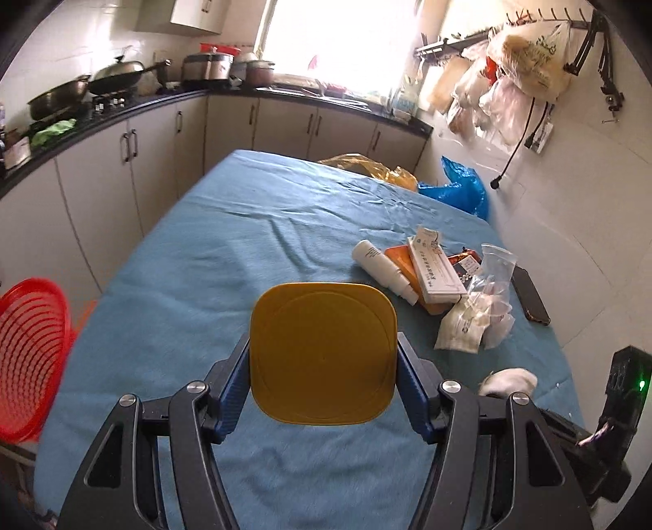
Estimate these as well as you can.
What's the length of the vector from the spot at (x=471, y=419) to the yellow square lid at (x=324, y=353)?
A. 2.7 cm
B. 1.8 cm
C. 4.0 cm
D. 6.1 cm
D
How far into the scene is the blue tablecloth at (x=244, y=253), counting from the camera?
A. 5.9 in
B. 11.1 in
B
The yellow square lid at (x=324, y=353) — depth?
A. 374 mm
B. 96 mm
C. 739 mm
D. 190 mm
B
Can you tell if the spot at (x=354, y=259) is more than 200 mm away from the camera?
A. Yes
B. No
A
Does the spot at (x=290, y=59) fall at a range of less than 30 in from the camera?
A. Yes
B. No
B
